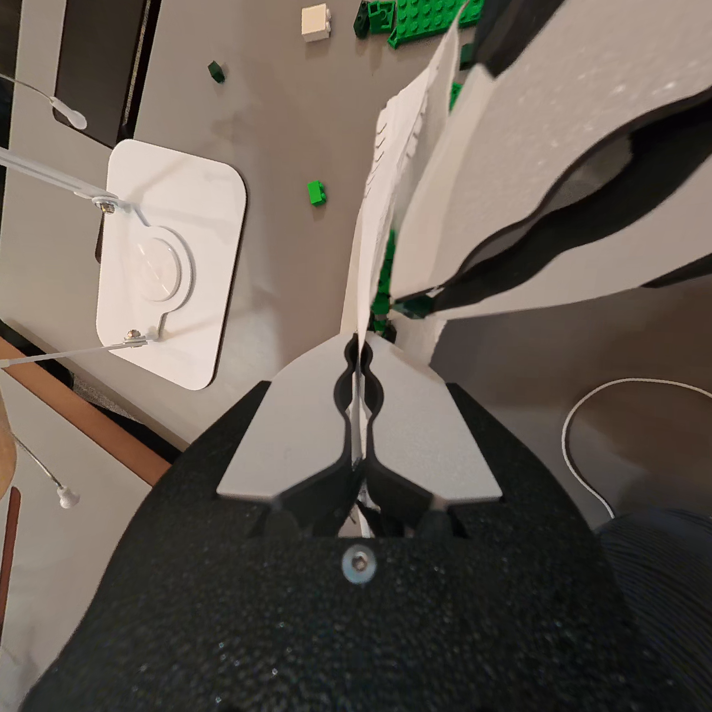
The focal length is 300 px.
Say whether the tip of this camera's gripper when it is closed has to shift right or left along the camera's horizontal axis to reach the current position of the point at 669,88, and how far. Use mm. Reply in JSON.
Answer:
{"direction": "right", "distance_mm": 49}

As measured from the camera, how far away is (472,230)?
0.07m

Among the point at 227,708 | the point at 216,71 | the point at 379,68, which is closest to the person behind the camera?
the point at 227,708

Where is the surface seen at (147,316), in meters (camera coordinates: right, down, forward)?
(-0.226, -0.043, 0.323)

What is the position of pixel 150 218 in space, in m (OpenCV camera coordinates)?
(-0.209, -0.140, 0.304)

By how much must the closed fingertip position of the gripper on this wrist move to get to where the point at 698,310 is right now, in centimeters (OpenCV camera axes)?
(22.1, -2.0, 4.9)

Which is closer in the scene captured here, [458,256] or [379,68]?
[458,256]

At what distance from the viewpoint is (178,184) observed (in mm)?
287

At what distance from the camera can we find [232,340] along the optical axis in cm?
30.4

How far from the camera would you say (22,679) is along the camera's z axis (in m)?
0.48

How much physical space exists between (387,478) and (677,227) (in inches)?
3.28

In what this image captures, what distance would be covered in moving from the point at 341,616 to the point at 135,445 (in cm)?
38.7

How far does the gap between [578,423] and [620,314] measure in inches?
3.28

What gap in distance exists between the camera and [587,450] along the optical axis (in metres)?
0.23

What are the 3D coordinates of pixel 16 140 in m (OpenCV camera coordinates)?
(-0.390, -0.248, 0.343)

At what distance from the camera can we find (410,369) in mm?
102

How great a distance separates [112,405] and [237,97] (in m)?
0.37

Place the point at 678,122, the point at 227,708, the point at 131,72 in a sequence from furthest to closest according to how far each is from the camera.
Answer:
the point at 131,72 → the point at 678,122 → the point at 227,708

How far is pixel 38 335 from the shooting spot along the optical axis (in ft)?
1.28

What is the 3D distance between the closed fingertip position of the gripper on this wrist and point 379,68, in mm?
222

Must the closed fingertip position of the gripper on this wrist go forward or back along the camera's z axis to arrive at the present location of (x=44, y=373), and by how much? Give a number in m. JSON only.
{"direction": "forward", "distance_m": 0.224}

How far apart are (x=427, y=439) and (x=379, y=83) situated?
0.893 ft

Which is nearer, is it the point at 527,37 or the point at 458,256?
the point at 527,37

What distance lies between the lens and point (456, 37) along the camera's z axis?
97 millimetres

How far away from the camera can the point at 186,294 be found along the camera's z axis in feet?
0.99

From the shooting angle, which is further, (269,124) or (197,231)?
(197,231)

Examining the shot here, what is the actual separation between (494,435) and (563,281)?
0.145 feet
